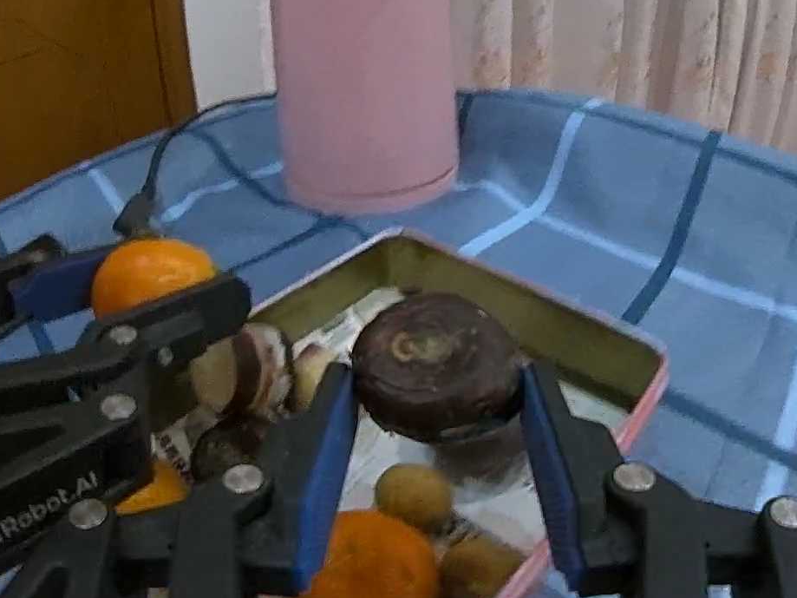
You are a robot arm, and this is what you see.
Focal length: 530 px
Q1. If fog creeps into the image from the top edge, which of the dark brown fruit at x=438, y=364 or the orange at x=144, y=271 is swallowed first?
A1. The orange

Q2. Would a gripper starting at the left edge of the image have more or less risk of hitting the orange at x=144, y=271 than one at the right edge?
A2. More

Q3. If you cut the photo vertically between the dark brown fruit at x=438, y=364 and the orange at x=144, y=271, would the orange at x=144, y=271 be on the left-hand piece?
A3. Yes

